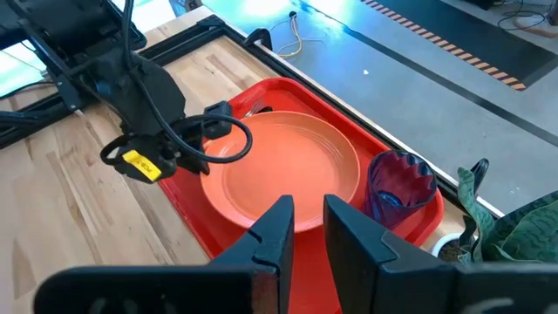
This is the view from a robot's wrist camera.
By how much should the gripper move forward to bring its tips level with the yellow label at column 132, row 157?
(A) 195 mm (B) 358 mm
A
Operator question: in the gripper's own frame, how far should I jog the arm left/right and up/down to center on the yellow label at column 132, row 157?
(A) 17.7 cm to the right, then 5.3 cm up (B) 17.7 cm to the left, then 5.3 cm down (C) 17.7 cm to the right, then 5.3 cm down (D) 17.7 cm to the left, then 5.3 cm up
B
